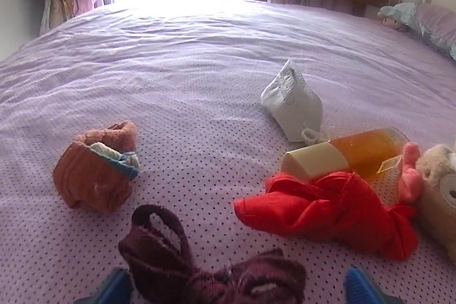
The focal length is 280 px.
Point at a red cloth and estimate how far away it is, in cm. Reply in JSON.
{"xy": [332, 213], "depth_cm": 13.9}
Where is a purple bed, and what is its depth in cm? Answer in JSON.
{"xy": [192, 72], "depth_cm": 31.8}
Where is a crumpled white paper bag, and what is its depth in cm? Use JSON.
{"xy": [294, 106], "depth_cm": 22.0}
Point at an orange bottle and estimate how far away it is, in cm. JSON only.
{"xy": [355, 156], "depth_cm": 17.9}
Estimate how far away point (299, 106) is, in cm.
21.9
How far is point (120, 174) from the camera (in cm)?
13.6
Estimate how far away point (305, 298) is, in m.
0.130
